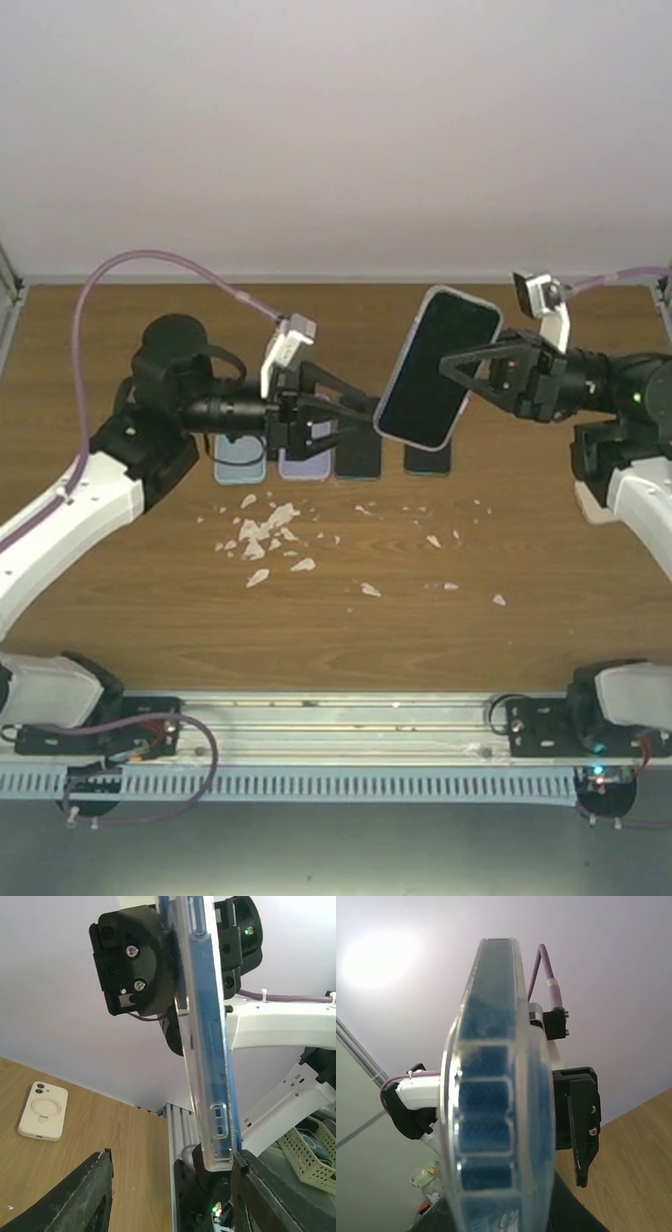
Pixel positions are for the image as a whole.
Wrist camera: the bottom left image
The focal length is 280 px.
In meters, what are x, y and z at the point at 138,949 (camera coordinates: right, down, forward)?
(-0.018, -0.070, 0.171)

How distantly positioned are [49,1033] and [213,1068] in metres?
0.669

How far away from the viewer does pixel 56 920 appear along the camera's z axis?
1.877ft

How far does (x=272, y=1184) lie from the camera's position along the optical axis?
67mm

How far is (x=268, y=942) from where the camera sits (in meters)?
0.604

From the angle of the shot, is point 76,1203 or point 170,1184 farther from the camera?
point 170,1184

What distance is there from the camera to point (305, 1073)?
1.353ft

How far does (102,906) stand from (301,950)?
435mm

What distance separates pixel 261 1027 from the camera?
0.323 meters

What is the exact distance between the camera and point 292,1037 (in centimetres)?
33.8

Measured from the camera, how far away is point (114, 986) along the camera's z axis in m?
0.197

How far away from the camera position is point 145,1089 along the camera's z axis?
769 millimetres

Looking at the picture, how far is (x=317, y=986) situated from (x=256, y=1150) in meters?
0.442

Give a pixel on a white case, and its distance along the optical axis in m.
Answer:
[43,1111], 0.548 m

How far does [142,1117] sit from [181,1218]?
0.871 ft

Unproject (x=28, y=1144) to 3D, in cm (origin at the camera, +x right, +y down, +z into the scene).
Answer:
(-24.3, 14.0, 48.2)

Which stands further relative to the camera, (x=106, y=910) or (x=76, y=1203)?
(x=106, y=910)

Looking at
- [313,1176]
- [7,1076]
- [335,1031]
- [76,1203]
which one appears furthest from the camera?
[313,1176]
